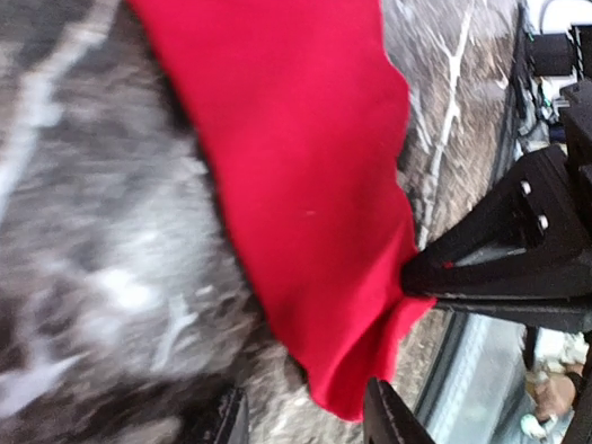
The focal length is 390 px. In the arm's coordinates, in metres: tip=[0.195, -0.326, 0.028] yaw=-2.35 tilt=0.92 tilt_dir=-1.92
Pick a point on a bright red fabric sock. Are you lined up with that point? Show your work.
Bright red fabric sock: pixel (267, 41)
Going straight down, the gripper lands at: (256, 374)
Gap right in the image ≈ 0.002 m
Gap up in the image ≈ 0.090 m
Image right, in the arm's axes = (cos(yaw), sin(yaw)) = (cos(-2.35), sin(-2.35)) = (-0.703, -0.711)
Image up, in the arm's axes = (-sin(yaw), cos(yaw)) = (0.711, -0.703)
Move = gap right × image right + gap up × image up = 0.002 × (-0.703, -0.711) + 0.090 × (0.711, -0.703) = (0.063, -0.065) m
Target = tip + move = (0.195, -0.326) + (0.063, -0.065) = (0.258, -0.391) m
Length of the move = √(0.063² + (-0.065)²) = 0.091 m
Lined up (within 0.02 m)? 0.091 ≥ 0.02, so no
